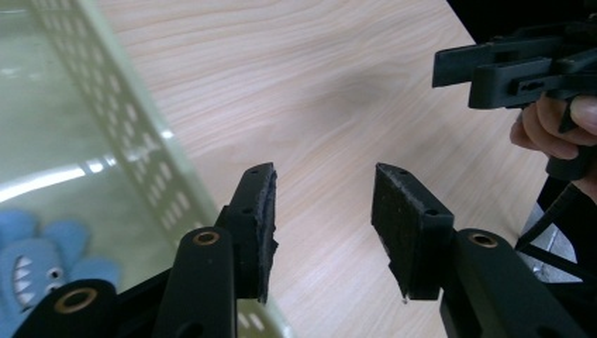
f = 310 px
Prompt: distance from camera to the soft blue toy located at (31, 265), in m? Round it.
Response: 0.14 m

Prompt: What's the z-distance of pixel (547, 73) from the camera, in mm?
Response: 165 mm

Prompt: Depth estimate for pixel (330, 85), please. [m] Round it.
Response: 0.30 m

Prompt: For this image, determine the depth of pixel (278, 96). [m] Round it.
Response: 0.26 m

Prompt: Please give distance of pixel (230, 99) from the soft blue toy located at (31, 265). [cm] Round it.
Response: 16 cm

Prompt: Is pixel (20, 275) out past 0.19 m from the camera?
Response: No

